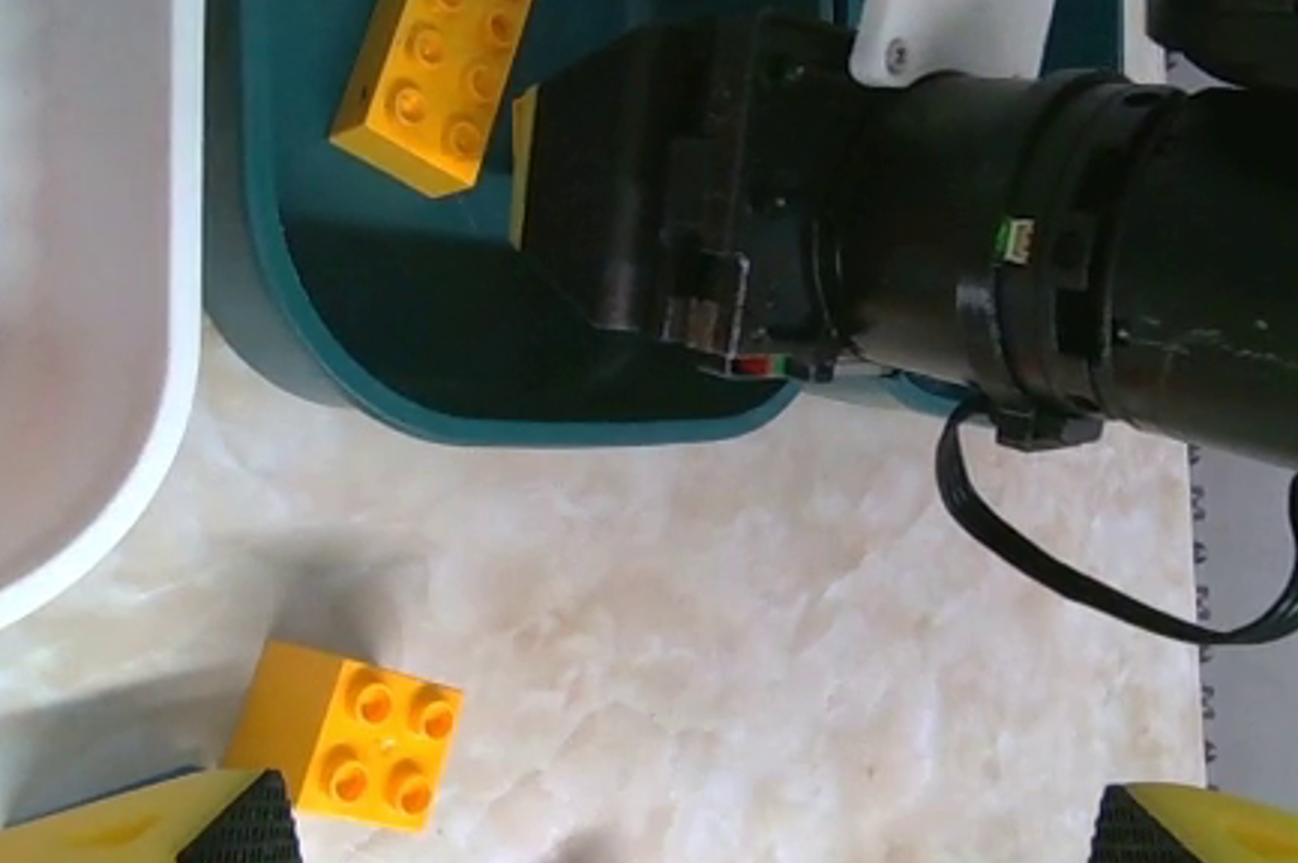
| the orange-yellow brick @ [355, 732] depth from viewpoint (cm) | 24.6 |
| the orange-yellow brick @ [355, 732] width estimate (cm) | 3.1 |
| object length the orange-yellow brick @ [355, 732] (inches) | 1.8 |
